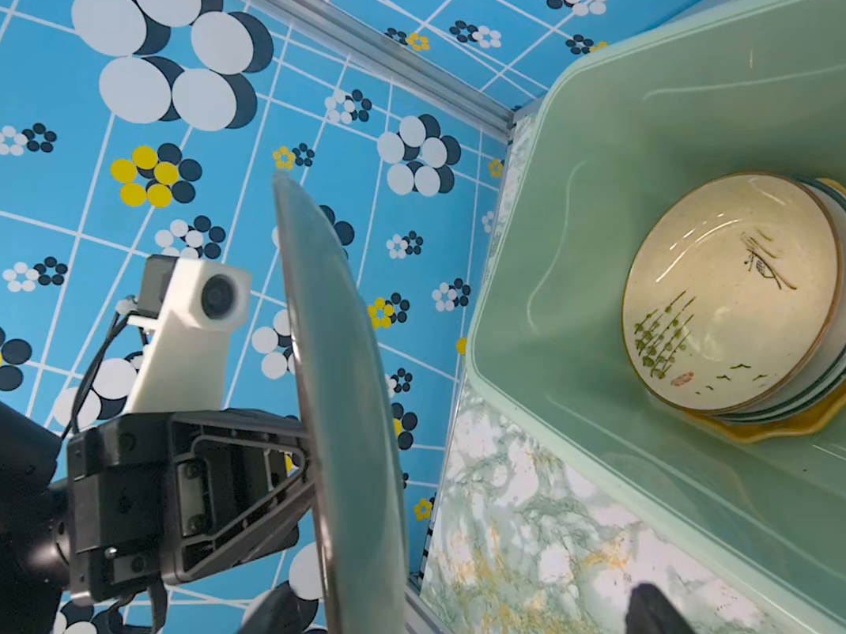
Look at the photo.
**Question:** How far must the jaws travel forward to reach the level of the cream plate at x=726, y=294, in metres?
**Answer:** Approximately 0.316 m.

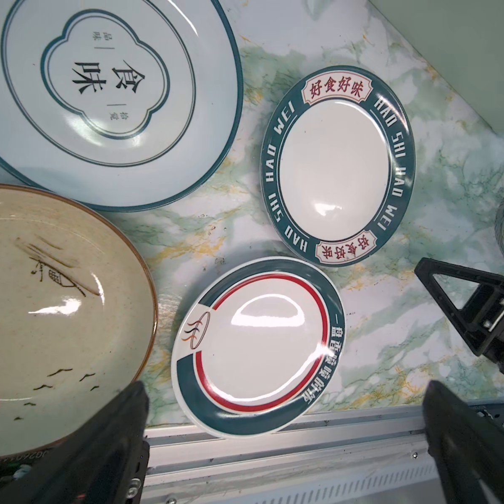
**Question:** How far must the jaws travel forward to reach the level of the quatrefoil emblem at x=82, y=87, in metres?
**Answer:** Approximately 0.162 m.

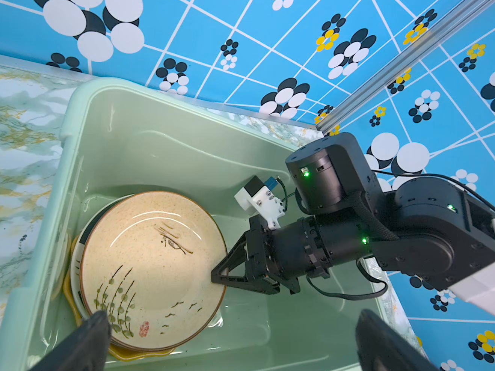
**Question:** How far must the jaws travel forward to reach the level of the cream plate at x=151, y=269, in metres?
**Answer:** Approximately 0.183 m.

